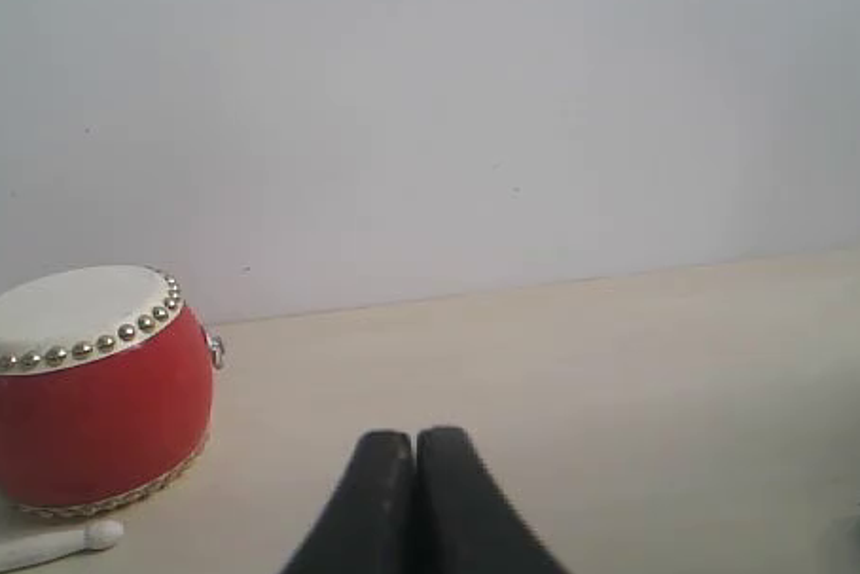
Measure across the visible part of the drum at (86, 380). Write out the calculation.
Physical size ≈ 13.8 cm
Edge pixels: (86, 269), (86, 514)
Size in pixels = 514 - 269 = 245 px
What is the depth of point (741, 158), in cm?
68.2
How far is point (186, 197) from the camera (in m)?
0.676
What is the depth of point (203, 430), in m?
0.549
